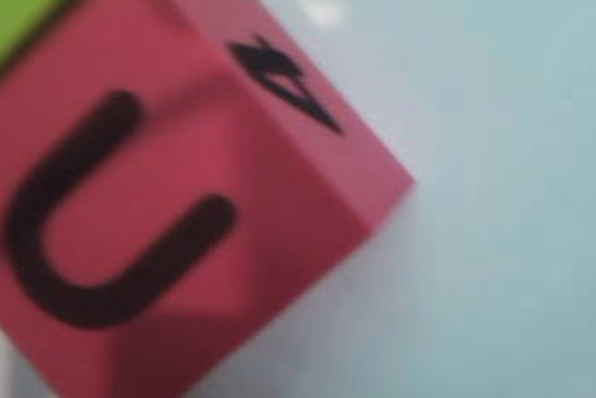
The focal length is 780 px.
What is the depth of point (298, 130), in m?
0.109
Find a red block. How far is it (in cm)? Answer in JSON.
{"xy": [163, 175], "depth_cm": 10.6}
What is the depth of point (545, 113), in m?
0.149
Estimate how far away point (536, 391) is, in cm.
15.1
